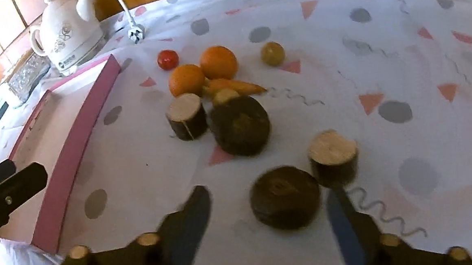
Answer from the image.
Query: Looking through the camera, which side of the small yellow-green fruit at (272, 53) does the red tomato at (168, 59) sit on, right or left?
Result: Left.
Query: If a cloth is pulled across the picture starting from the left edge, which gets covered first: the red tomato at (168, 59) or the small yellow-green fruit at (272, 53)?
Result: The red tomato.
